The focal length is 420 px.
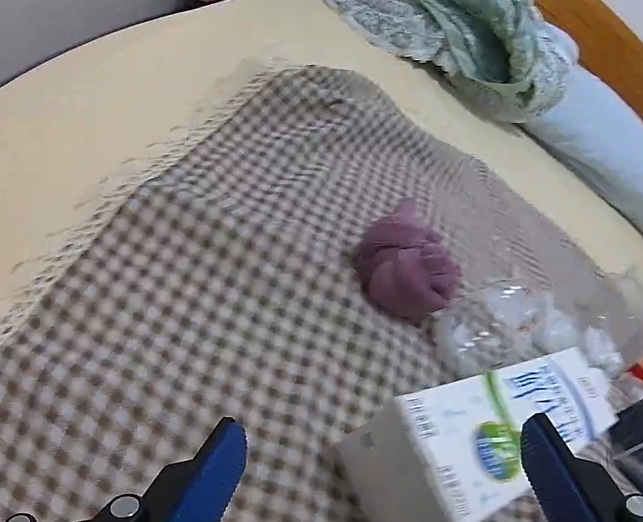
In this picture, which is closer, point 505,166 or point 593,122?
point 505,166

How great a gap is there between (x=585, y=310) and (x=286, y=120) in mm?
477

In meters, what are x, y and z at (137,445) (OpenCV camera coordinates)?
(-0.093, 0.086, 0.176)

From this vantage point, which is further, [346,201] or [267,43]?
[267,43]

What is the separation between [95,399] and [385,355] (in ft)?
0.621

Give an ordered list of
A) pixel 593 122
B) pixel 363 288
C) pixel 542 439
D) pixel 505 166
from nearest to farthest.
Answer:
pixel 542 439 < pixel 363 288 < pixel 505 166 < pixel 593 122

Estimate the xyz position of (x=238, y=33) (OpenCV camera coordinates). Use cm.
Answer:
(-13.4, -34.1, 55.3)

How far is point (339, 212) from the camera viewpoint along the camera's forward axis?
0.357 metres

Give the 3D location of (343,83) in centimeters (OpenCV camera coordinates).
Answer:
(2.0, -21.3, 46.9)

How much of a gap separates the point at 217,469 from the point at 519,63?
3.142 feet

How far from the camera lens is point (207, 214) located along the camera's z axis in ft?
0.948

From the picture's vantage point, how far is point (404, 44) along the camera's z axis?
847 mm

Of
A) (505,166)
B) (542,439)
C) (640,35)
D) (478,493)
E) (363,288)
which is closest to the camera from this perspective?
(542,439)

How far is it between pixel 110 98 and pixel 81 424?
291 millimetres

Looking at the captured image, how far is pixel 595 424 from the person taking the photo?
229 mm

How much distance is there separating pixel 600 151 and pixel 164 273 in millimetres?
1244

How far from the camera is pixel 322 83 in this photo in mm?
434

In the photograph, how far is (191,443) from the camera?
0.622ft

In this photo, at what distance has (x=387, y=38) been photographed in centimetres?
85.4

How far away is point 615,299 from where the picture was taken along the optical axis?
452 millimetres

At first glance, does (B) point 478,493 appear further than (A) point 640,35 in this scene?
No

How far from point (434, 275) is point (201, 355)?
170mm

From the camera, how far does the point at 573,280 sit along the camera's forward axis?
553mm
